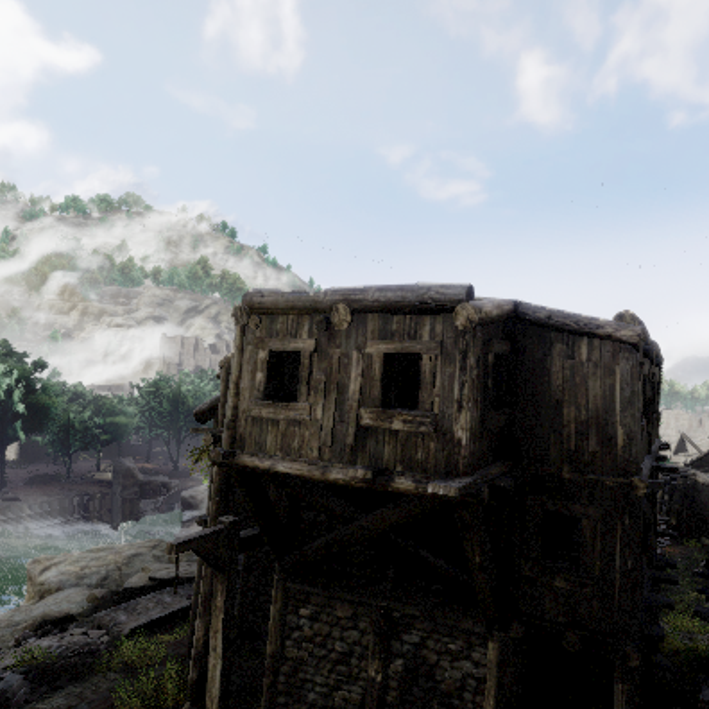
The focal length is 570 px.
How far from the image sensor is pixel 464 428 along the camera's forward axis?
855 centimetres

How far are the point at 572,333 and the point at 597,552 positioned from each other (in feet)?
12.9

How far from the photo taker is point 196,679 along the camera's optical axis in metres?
13.7

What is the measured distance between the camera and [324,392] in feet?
32.8

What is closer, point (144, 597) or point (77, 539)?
point (144, 597)

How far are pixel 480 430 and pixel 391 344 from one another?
201 centimetres

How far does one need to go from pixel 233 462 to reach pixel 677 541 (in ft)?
152

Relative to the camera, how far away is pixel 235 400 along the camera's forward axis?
35.9 feet

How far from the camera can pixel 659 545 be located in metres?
26.7

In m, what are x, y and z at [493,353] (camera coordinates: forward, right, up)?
(9.44, 2.38, -0.02)

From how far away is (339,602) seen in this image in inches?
465

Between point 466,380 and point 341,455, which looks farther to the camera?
point 341,455

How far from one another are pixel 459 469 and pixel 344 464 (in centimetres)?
203

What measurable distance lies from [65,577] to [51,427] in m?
30.6

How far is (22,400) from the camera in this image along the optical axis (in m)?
53.8

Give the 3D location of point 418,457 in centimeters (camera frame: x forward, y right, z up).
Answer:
(892, 104, -166)

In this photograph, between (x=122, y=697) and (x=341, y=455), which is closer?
(x=341, y=455)

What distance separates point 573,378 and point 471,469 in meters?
2.98

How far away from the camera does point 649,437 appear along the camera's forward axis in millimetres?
13169

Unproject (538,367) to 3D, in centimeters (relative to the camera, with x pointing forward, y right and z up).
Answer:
(1040, 348, -28)

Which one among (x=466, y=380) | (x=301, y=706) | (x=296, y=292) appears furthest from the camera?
(x=301, y=706)

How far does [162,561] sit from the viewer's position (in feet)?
98.9

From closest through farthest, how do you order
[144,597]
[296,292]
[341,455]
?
[341,455], [296,292], [144,597]
